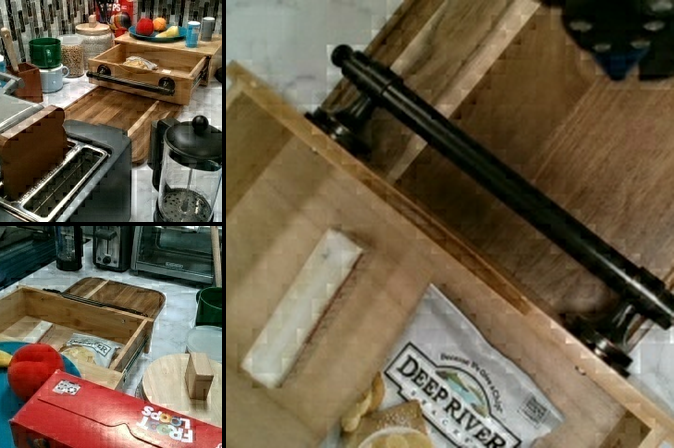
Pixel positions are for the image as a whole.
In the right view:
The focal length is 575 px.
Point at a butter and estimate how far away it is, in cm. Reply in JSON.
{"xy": [303, 309], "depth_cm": 41.2}
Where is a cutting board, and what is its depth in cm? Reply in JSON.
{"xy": [639, 176], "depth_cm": 43.8}
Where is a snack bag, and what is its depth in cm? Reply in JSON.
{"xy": [467, 387], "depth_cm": 39.3}
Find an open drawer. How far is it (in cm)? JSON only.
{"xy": [230, 176], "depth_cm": 42.8}
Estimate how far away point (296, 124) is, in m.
0.365
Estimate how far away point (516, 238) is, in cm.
44.3
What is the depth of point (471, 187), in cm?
45.2
